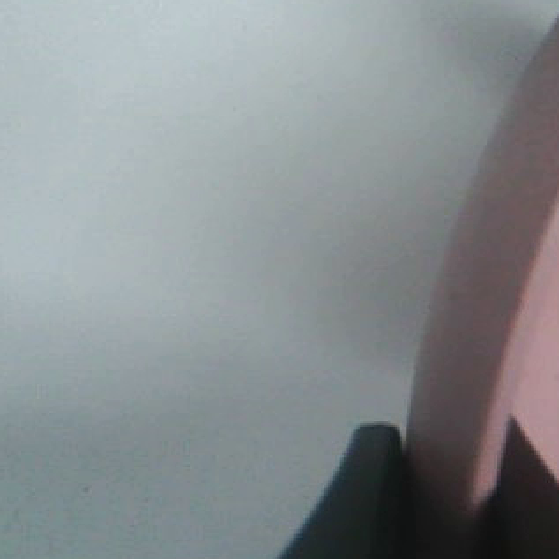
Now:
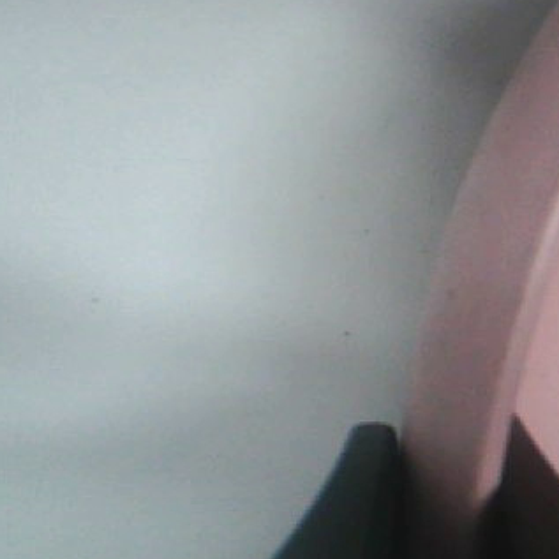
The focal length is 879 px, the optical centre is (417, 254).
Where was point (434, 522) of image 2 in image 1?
on the gripper
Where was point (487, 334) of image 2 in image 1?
moved
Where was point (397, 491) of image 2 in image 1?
on the gripper
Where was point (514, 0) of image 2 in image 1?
out of view
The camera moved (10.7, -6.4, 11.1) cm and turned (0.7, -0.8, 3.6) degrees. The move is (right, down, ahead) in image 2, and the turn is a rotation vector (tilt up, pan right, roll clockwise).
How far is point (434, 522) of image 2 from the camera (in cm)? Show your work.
Match in image 1: it moves with the camera, so can't triangulate
Depth ≈ 9.7 cm
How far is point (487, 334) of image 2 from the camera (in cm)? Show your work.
Match in image 1: it moved, so can't triangulate
Depth ≈ 9.0 cm
